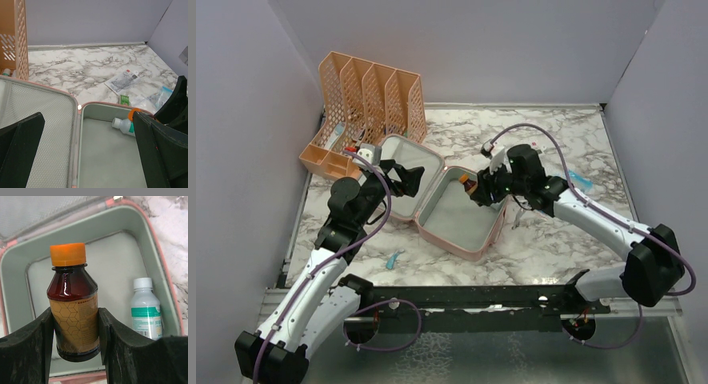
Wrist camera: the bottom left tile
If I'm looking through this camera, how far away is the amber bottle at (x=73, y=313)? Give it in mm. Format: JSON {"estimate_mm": 115}
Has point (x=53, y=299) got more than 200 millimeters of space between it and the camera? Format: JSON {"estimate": false}
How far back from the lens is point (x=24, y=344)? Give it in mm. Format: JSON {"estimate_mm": 65}
